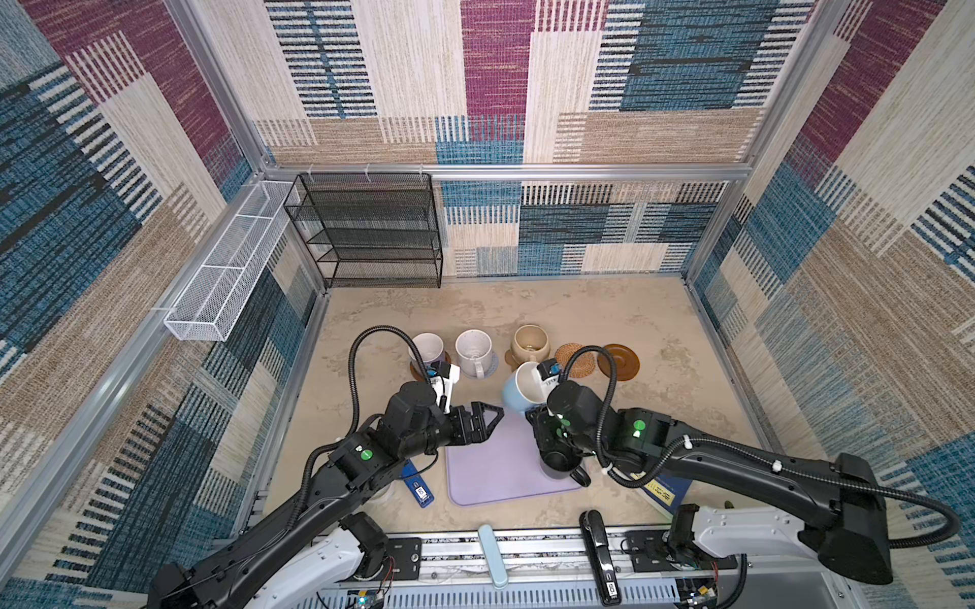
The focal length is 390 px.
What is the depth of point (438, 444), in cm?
63.1
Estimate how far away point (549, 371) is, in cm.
66.7
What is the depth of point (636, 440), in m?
0.519
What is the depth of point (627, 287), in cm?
120.4
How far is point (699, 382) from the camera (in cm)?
99.0
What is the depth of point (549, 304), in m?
1.170
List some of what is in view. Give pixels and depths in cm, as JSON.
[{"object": "black stapler on rail", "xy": [590, 521], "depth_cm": 74.3}]
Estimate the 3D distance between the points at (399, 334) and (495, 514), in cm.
44.8
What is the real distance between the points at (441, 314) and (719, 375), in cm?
77.7
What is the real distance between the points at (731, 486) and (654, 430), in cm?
10.6
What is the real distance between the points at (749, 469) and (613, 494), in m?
0.420
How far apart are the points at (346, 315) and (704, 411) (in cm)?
100.2
